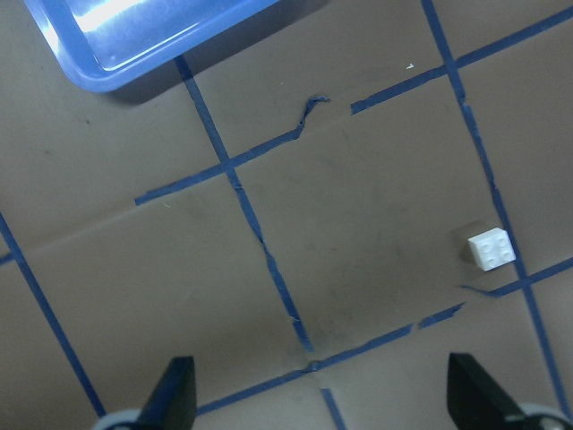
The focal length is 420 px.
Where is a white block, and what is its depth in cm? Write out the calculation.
Location: (492, 250)
Endpoints: (485, 232), (498, 266)
Apparent size = sqrt((498 - 485)^2 + (266 - 232)^2) = 36 px
Actual size: about 3.6 cm
Distance = focal length * actual size / apparent size = 420 * 3.6 / 36 = 42.0 cm
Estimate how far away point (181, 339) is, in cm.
44.7
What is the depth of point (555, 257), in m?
0.435
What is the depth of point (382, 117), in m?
0.412
